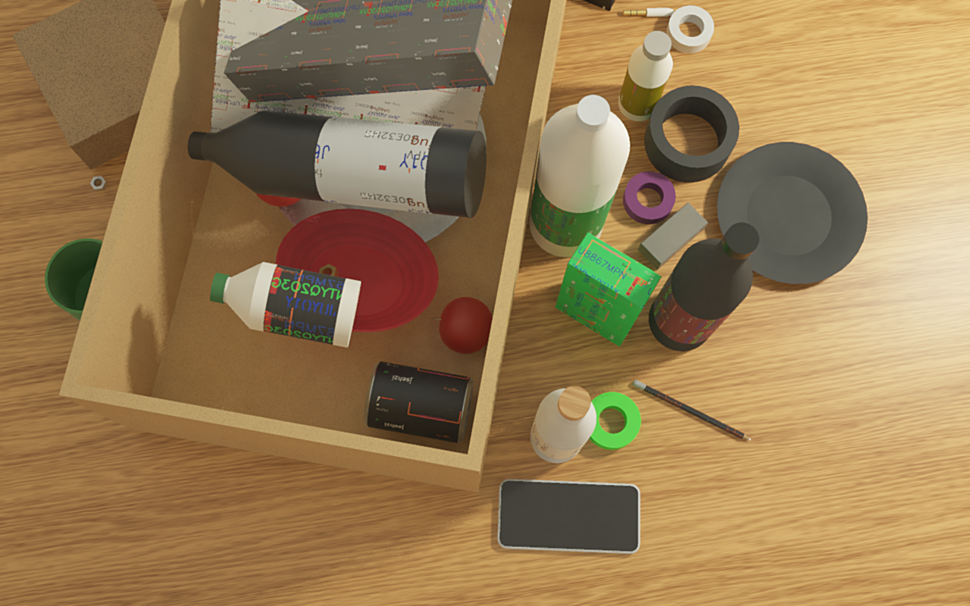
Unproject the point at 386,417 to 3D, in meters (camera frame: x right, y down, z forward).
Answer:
(-0.106, 0.123, 1.159)

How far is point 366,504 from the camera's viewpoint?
3.935ft

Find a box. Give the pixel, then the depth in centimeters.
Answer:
(95, 70), 125.7 centimeters

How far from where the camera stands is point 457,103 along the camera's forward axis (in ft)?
3.83

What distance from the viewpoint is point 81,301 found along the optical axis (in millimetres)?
1253

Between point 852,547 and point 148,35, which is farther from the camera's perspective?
point 148,35

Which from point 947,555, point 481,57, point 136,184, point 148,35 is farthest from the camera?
point 148,35

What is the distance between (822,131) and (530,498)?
0.58 metres

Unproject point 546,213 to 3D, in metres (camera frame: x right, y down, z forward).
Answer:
(0.067, -0.097, 1.168)

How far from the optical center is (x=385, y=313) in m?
1.19

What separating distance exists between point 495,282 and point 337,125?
287 mm

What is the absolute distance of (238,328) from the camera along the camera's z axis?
1.25 m

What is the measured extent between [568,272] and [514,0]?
393 mm

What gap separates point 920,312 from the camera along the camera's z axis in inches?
49.72

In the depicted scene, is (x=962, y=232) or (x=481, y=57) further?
(x=962, y=232)

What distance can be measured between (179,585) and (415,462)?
1.147 feet

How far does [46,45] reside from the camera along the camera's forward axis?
1.26m

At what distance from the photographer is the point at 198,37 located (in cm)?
117.3
